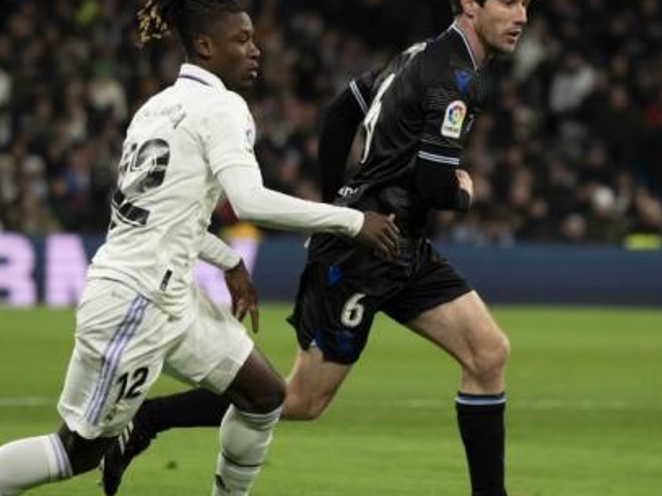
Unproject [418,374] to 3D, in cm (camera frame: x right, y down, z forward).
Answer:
(73, 106, 3471)

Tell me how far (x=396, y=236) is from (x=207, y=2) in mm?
1070

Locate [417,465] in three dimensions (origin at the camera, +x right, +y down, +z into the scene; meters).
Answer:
(0.47, 1.19, 22.57)

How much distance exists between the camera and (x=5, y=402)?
2881 cm

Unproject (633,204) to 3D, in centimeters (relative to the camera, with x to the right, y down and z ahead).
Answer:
(398, -58, 5457)

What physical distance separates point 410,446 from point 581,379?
31.9 feet

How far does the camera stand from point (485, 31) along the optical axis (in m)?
16.8

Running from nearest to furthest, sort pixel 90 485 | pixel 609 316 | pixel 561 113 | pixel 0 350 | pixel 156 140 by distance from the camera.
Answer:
pixel 156 140 < pixel 90 485 < pixel 0 350 < pixel 609 316 < pixel 561 113

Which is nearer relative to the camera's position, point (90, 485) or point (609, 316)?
point (90, 485)

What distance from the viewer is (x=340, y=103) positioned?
17595 millimetres

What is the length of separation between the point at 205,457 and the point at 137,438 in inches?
252

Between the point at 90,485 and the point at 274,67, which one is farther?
the point at 274,67

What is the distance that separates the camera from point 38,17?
56.3 metres

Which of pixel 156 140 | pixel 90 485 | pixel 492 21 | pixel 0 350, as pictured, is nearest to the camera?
pixel 156 140

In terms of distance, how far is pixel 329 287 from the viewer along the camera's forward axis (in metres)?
17.0

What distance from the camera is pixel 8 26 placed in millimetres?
55537

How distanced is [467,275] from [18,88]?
21.7ft

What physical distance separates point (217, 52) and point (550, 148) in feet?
143

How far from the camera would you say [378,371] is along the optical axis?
1389 inches

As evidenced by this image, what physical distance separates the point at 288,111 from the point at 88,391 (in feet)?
134

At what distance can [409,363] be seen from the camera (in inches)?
1455

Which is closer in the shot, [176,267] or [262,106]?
[176,267]

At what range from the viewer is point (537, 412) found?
28988mm
